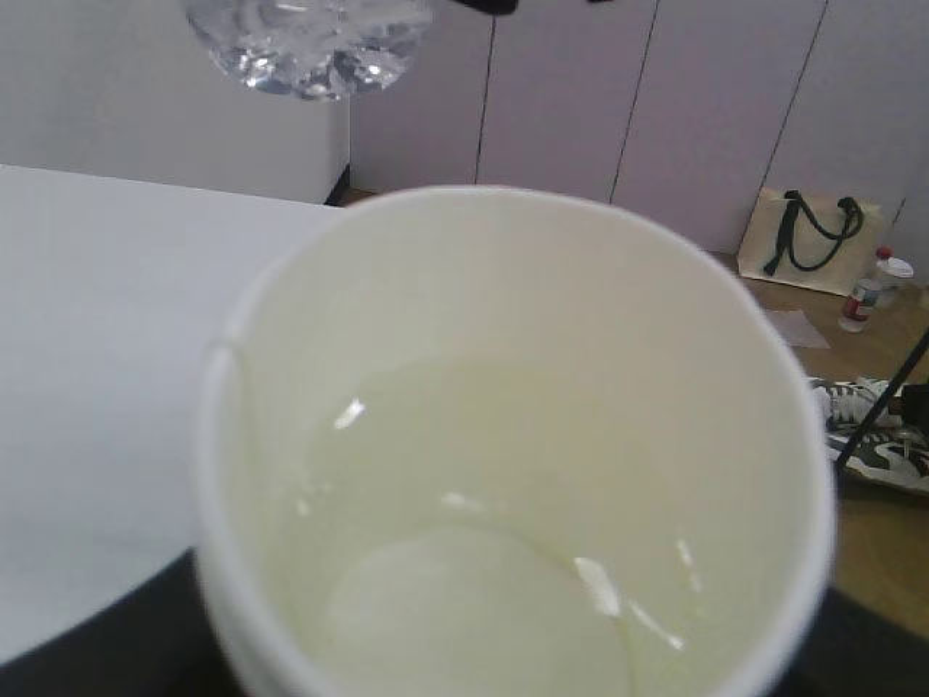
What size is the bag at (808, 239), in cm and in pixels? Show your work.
Actual size ~ 36.8 cm
Endpoints: (747, 227), (874, 252)
Size in pixels = sqrt((874 - 747)**2 + (252 - 227)**2) = 129 px
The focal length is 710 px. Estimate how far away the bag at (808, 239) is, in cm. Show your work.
Depth = focal length * actual size / size in pixels = 710 * 36.8 / 129 = 202.5 cm
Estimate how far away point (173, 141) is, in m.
0.96
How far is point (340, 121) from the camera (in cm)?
196.9
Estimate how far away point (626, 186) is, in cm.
213.6
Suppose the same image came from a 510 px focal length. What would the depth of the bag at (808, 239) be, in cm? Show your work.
Depth = focal length * actual size / size in pixels = 510 * 36.8 / 129 = 145.5 cm
